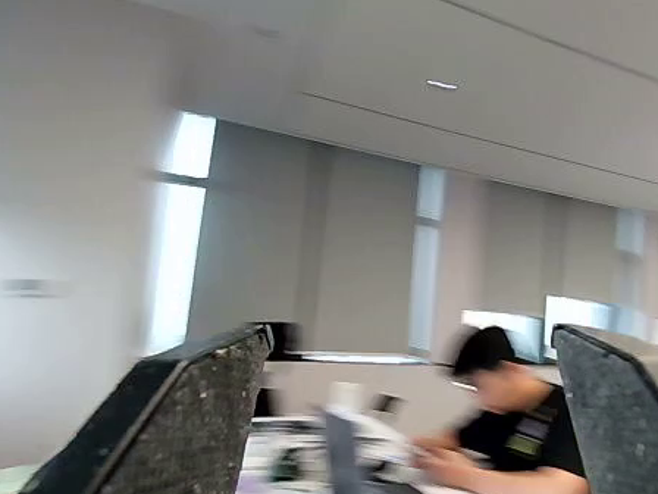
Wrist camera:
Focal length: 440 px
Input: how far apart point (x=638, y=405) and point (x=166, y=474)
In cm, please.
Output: approx 7 centimeters
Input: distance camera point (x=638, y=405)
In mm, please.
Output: 56 millimeters or so.
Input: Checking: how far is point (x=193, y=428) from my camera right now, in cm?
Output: Depth: 7 centimeters.
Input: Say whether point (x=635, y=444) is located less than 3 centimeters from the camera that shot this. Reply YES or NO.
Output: NO.
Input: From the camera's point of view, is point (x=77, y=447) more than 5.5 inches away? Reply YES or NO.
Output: NO.
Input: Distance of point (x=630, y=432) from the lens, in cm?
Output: That's 6 centimeters.
